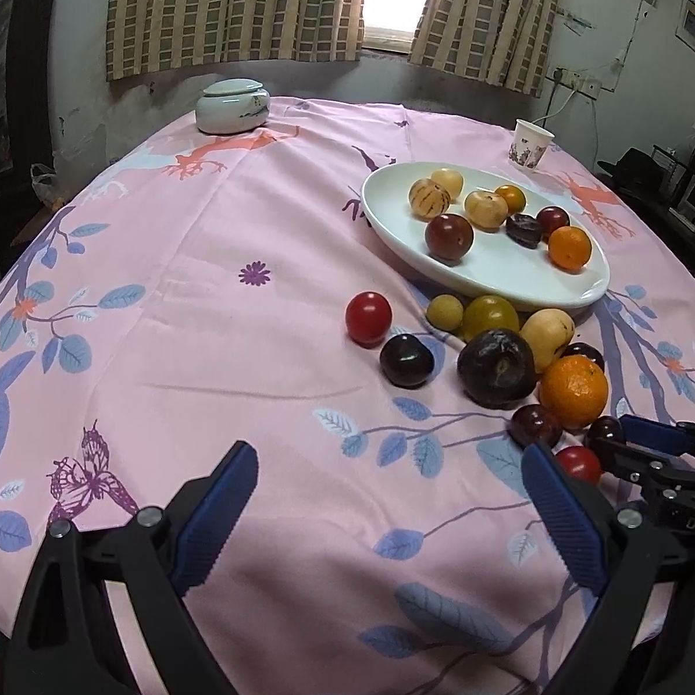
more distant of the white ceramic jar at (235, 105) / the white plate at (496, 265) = the white ceramic jar
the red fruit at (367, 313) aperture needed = 3.2 centimetres
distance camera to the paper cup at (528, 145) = 50.7 centimetres
